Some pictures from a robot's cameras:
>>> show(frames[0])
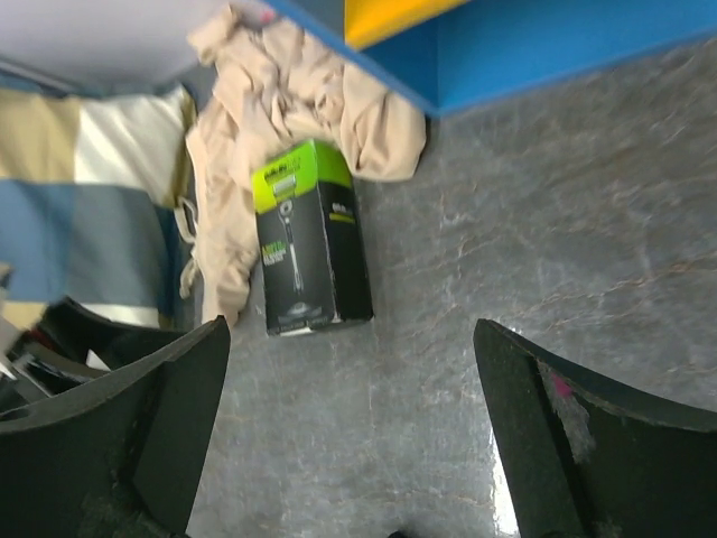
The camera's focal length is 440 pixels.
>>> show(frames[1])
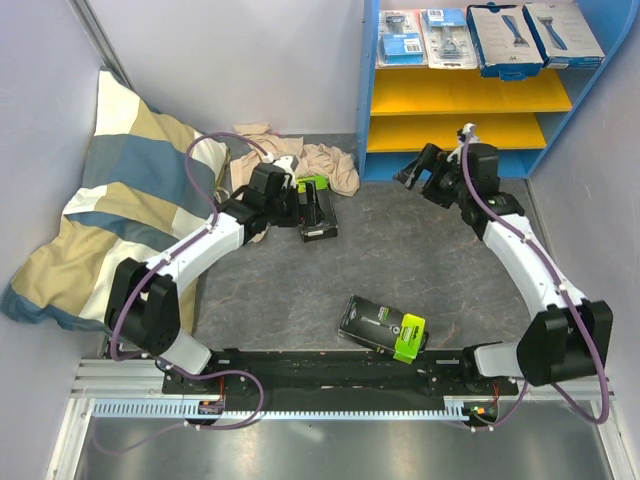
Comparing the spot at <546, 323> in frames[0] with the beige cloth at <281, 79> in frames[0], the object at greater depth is the beige cloth at <281, 79> in frames[0].
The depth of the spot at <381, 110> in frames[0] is 393 millimeters.
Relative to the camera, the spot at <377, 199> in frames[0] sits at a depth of 439 millimeters.
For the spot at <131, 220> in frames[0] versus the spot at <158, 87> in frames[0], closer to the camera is the spot at <131, 220> in frames[0].
